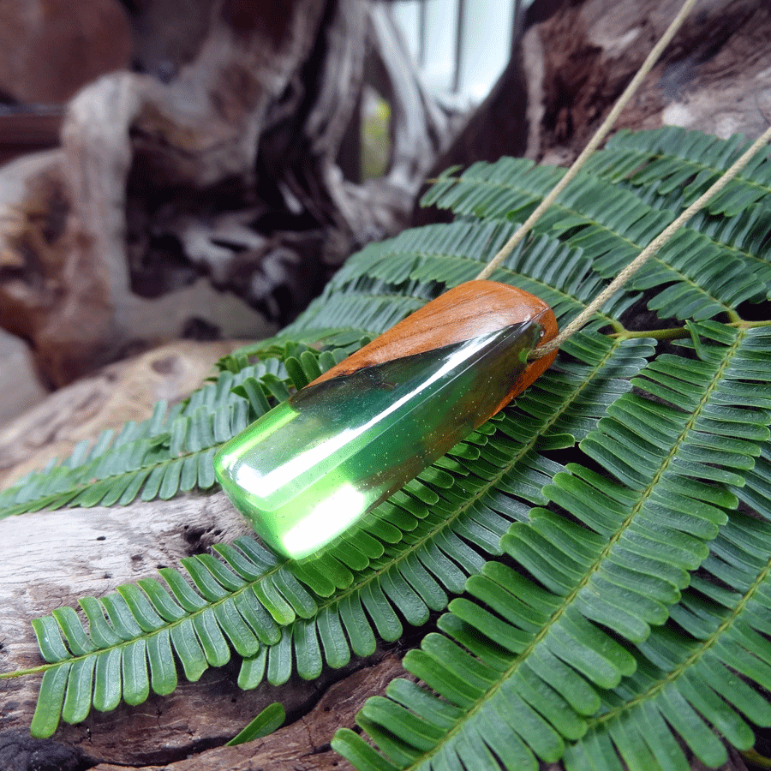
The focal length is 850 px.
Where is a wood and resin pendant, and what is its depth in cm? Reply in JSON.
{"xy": [384, 415], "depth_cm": 9.5}
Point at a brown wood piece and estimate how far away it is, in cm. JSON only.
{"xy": [458, 327], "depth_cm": 10.2}
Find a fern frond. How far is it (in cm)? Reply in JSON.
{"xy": [341, 574], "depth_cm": 9.3}
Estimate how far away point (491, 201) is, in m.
0.139
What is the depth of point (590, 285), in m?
0.114
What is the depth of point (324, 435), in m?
0.094
